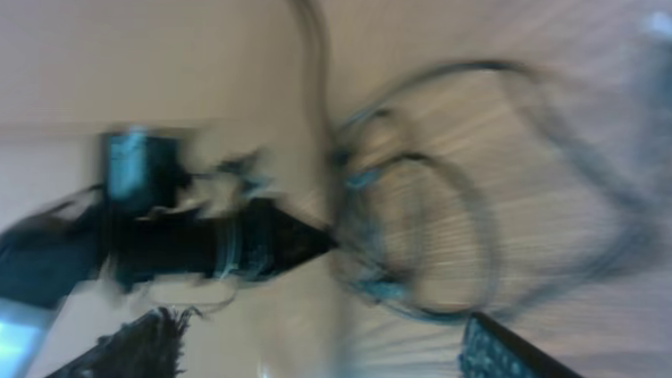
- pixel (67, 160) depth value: 93.0 centimetres
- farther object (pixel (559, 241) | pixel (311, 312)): Pixel (311, 312)
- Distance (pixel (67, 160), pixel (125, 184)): 85.4 centimetres
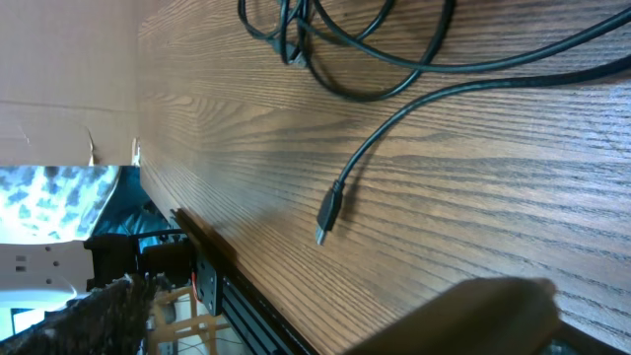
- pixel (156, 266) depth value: 42.9 centimetres
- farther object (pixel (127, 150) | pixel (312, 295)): Pixel (127, 150)
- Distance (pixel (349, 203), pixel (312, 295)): 9.9 centimetres
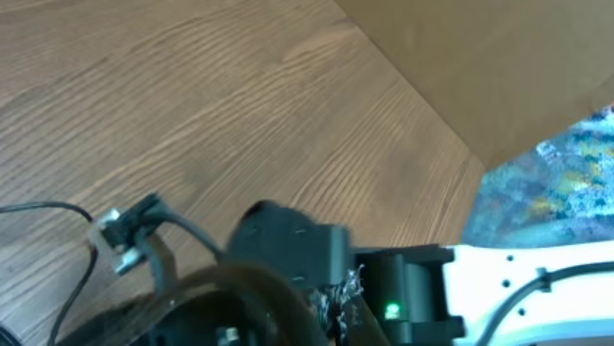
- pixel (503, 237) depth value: 105.8 centimetres
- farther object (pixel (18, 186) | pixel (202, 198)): Pixel (202, 198)
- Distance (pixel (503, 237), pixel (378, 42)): 53.0 centimetres
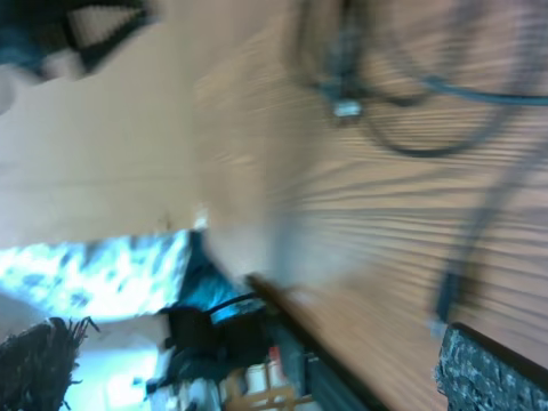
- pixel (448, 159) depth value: 22.7 centimetres
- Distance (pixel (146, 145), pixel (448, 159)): 86.3 centimetres
